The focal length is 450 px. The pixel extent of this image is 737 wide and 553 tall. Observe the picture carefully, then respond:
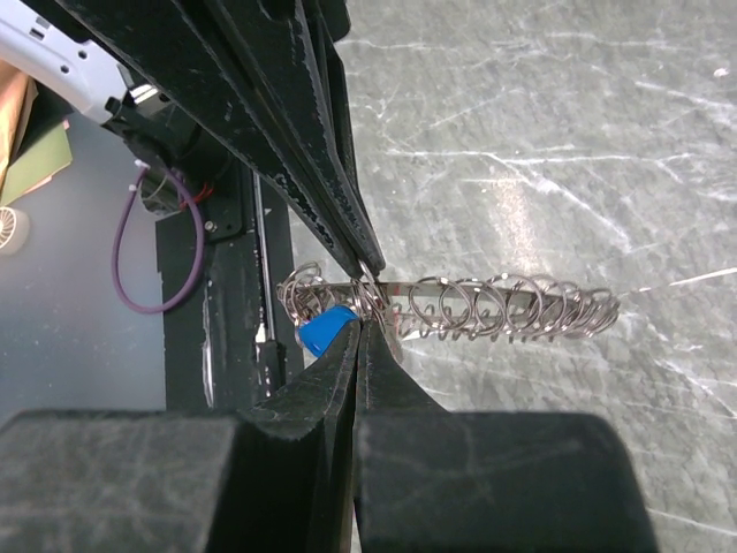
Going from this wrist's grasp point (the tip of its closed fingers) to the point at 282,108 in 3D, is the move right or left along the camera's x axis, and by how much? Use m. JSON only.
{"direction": "left", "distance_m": 0.018}

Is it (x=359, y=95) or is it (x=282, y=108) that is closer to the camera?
(x=282, y=108)

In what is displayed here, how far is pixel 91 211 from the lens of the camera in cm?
56.7

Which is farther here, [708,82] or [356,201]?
[708,82]

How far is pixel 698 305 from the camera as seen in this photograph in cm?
36.3

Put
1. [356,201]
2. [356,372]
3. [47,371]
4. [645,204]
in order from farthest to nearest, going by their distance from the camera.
[47,371]
[645,204]
[356,201]
[356,372]

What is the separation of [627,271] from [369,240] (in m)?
0.327

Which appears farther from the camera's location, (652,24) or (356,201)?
(652,24)

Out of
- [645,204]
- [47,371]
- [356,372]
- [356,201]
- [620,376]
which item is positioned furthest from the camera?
[47,371]

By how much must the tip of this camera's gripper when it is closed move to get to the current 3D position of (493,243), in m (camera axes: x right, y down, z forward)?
(0.114, -0.047, 0.272)

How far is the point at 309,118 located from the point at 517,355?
328 millimetres

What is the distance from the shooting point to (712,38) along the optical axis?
0.417 metres

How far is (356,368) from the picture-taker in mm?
103

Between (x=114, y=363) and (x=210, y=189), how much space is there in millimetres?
220

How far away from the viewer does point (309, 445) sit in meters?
0.045

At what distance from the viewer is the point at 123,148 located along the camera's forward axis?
581mm

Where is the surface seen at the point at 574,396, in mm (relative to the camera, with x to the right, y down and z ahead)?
(162, 101, 370)

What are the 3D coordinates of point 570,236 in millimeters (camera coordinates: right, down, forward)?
(173, -33, 405)

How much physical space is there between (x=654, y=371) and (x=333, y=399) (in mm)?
363

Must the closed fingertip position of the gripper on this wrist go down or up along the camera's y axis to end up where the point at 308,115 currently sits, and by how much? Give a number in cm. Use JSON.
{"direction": "up", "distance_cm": 5.8}

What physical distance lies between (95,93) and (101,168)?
24.5 centimetres

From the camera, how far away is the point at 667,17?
0.434 m

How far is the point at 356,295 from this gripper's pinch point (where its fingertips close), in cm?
1.6

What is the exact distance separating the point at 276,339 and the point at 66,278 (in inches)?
11.77

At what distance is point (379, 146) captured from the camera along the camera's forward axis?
48.3 centimetres

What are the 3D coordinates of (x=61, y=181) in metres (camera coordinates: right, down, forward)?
(-0.420, -0.123, 0.596)

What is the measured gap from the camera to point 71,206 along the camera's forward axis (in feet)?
1.898
